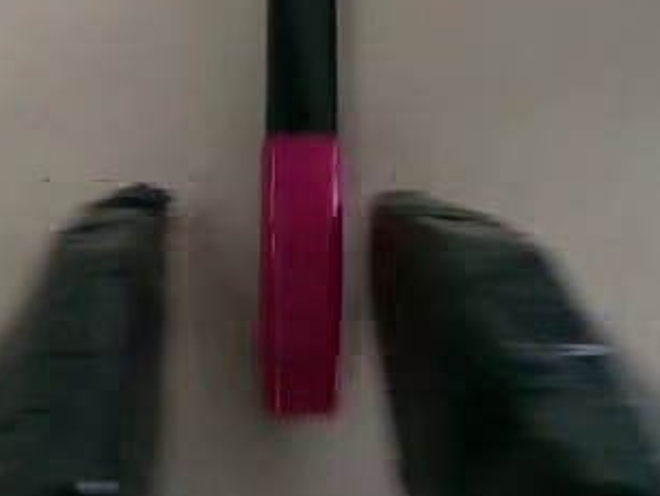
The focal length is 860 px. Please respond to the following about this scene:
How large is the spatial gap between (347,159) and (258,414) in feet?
0.112

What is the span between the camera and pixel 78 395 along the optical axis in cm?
6.2

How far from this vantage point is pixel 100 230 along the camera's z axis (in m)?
0.081

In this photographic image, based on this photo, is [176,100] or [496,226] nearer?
[496,226]

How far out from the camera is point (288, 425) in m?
0.099

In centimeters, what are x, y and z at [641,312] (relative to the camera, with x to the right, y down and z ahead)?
(3.7, 0.7, 11.2)

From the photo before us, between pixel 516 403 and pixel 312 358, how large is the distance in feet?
0.120

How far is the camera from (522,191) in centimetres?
11.4

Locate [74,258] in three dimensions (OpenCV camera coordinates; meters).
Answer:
(-0.023, 0.001, 0.076)

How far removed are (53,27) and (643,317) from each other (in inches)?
3.31

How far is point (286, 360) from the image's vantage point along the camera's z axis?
0.323 ft

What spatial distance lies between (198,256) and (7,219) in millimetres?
25

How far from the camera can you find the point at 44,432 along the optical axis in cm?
5.9

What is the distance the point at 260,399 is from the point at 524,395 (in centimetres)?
4.1

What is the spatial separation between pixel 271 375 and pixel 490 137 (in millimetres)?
43

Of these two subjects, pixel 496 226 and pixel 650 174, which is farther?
pixel 650 174

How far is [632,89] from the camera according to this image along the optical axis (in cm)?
12.1

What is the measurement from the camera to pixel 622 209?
0.115 m

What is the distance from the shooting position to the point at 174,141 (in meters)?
0.109

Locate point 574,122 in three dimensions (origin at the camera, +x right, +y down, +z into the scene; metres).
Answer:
(0.032, -0.017, 0.118)
